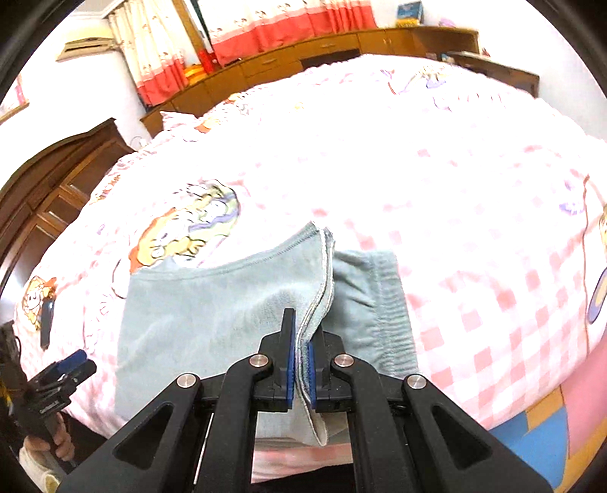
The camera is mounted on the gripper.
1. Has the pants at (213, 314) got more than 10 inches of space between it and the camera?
no
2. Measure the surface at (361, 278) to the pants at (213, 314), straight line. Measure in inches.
~4.5 inches
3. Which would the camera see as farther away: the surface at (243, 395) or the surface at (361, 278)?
the surface at (361, 278)
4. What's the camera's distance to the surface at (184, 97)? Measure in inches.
~64.8 inches
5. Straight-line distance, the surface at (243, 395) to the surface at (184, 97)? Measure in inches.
~97.8 inches
